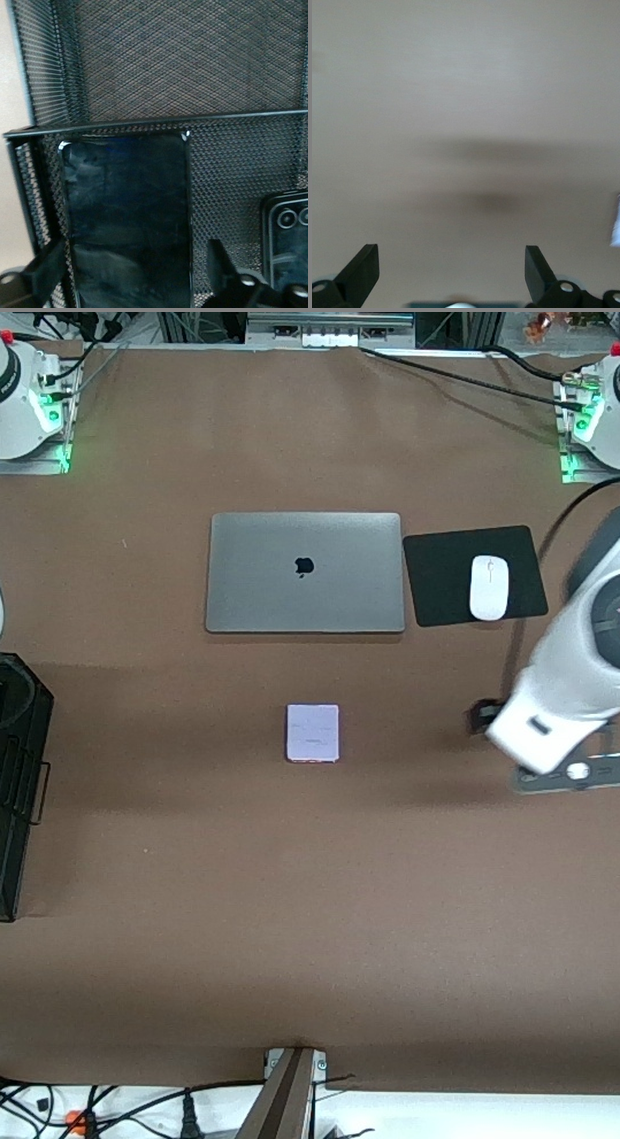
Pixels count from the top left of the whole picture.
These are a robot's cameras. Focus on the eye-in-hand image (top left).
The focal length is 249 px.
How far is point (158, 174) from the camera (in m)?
0.127
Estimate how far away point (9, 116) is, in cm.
26.3
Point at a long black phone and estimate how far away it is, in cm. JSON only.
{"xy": [127, 212], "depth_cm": 13.2}
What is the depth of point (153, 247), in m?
0.137
